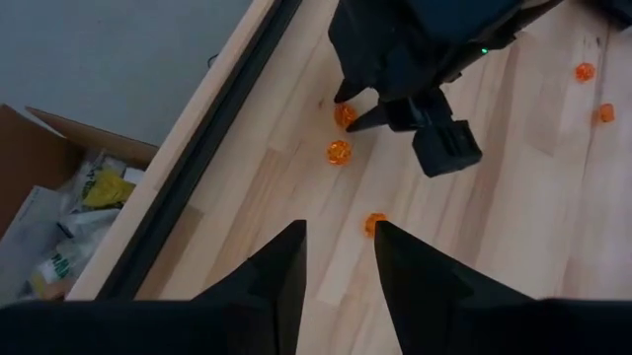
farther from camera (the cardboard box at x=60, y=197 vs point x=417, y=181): the cardboard box at x=60, y=197
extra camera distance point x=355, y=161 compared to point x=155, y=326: 28 cm
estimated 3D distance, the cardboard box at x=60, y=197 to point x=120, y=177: 8 cm
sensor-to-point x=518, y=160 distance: 36 cm
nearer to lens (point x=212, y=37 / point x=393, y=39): point x=393, y=39
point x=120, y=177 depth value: 47 cm
